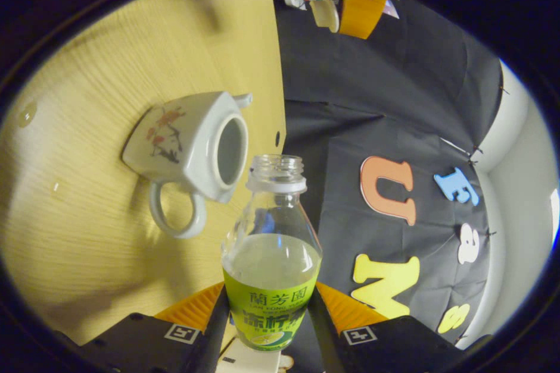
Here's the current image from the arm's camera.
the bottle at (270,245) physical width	5.5 centimetres
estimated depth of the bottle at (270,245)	9.5 centimetres
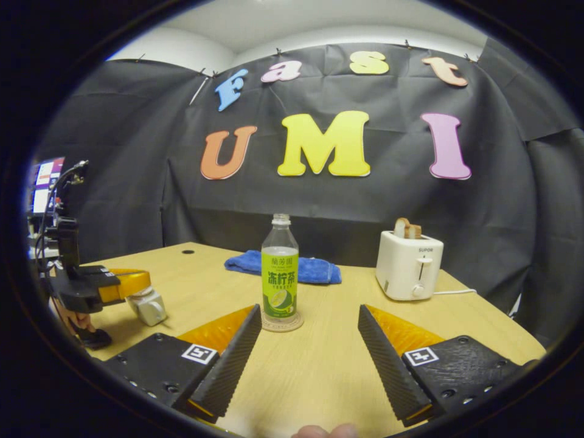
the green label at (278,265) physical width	5.0 centimetres
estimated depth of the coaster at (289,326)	28.5 centimetres
